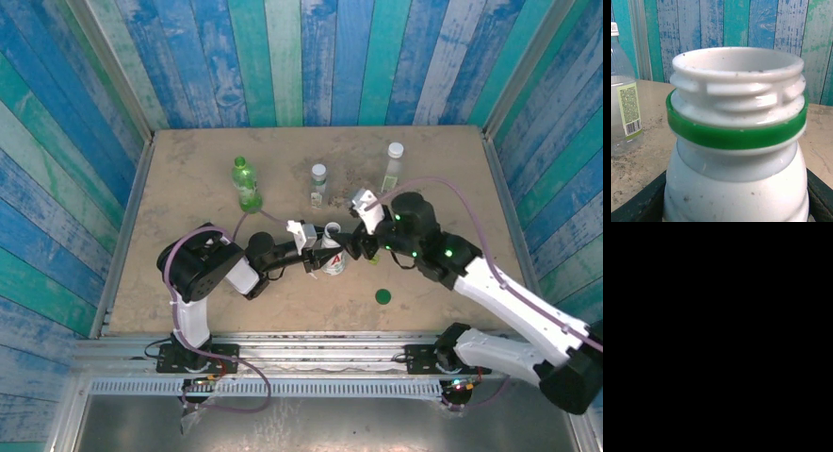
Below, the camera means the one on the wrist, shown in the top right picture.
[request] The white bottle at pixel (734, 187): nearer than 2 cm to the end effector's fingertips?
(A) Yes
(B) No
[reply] B
